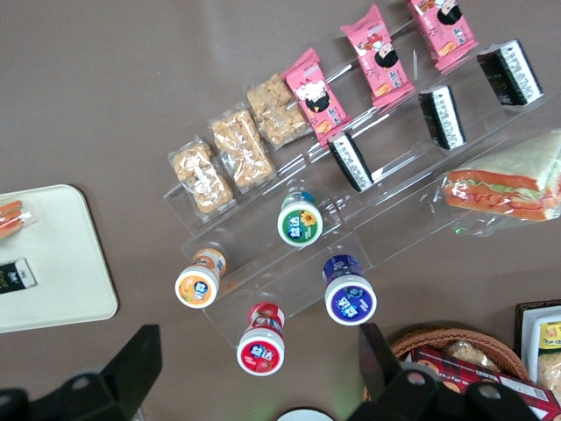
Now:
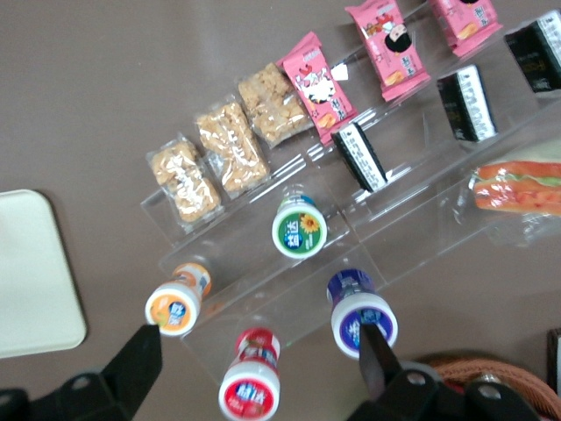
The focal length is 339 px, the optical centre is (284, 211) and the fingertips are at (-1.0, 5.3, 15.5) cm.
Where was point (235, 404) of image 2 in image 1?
[249, 360]
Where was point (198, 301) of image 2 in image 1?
[217, 280]
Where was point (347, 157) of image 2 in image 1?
[340, 162]
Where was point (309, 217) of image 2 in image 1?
[308, 213]
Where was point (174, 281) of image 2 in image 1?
[197, 264]
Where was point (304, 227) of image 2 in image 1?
[303, 222]
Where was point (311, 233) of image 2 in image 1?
[309, 226]
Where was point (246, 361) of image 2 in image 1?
[258, 328]
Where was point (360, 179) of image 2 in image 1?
[351, 180]
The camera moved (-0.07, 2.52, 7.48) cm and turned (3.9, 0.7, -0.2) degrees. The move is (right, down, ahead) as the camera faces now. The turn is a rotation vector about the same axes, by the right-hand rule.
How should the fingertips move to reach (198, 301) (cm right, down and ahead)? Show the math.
In image 1: (217, 280)
Lens distortion: small, but the point shifts too little to triangulate reliably
Depth by eye ≈ 36.8 cm
Right of the camera = (x - centre x) · depth / focal length = (198 - 284) · 36.8 / 339 = -9.3 cm
Down from the camera = (y - centre y) · depth / focal length = (301 - 211) · 36.8 / 339 = 9.8 cm
From the fingertips = (right, down, depth) - fingertips = (-9.3, 9.8, 36.8) - (-1.0, 5.3, 15.5) = (-8.3, 4.5, 21.3) cm
Would the fingertips close on that exact spot? no
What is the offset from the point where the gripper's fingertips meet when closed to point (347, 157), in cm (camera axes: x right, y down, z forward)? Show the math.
In image 1: (340, 162)
Lens distortion: small
Corrected for the turn = (340, 162) rotated by (-3.9, -0.7, 0.2) degrees = (335, 186)
Disparity in y = 186 - 157 = 29 px
Pixels from centre = 186 - 211 = -25 px
Depth = (focal length · move down - pixels from centre · move ahead) / disparity = (339 · 2.52 - (-25) · 7.48) / 29 = (854.28 - (-187)) / 29 = 1041.28 / 29 = 35.9 cm
Right of the camera = (x - centre x) · depth / focal length = (347 - 284) · 35.9 / 339 = 6.7 cm
Down from the camera = (y - centre y) · depth / focal length = (157 - 211) · 35.9 / 339 = -5.7 cm
From the fingertips = (right, down, depth) - fingertips = (6.7, -5.7, 35.9) - (-1.0, 5.3, 15.5) = (7.7, -11.0, 20.4) cm
Would the fingertips close on that exact spot? no
